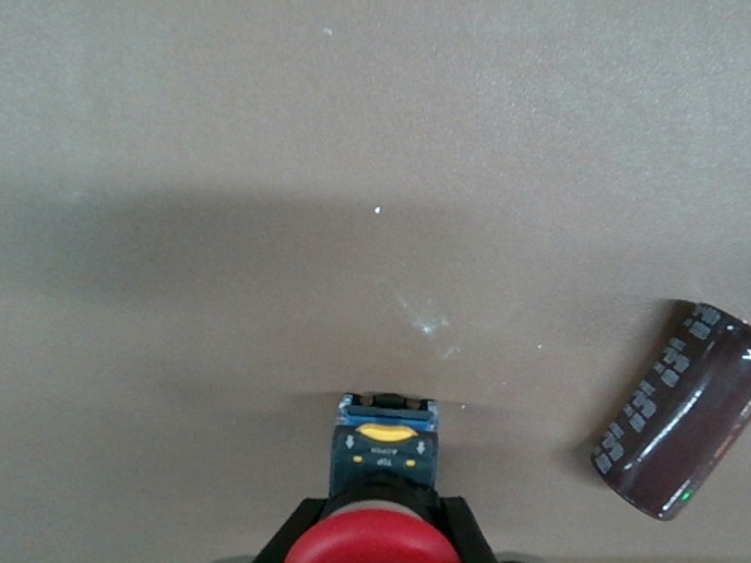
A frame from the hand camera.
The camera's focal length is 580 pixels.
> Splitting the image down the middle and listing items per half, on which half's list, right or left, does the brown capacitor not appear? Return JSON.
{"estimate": "left"}
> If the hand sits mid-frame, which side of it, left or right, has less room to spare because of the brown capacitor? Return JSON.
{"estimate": "right"}
